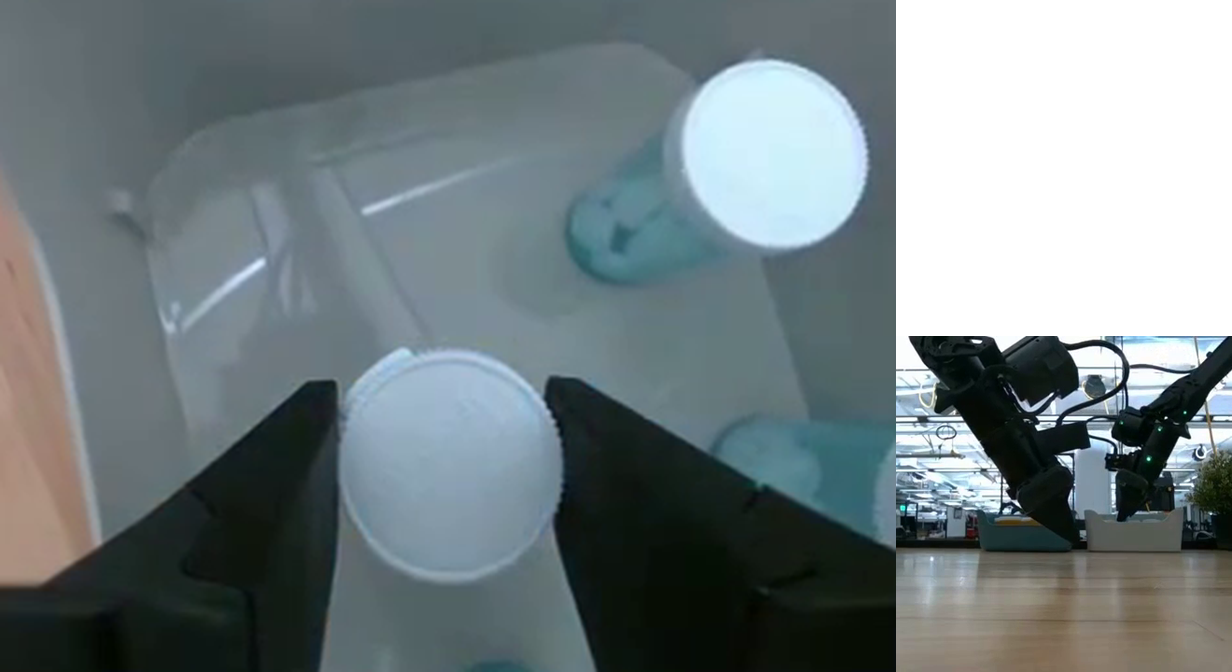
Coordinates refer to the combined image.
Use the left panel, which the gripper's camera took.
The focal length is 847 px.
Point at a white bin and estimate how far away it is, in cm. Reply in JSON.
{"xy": [69, 84], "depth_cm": 12.4}
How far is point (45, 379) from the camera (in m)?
0.17
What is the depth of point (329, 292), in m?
0.17
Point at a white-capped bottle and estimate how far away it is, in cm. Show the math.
Pixel: (449, 461)
Edge pixels: (450, 350), (450, 585)
Span in the image = 585 − 350 = 235 px
True span ≈ 2.8 cm
Distance = focal length × true span ÷ span in the image = 847 × 2.8 ÷ 235 = 10.1 cm
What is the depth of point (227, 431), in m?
0.17
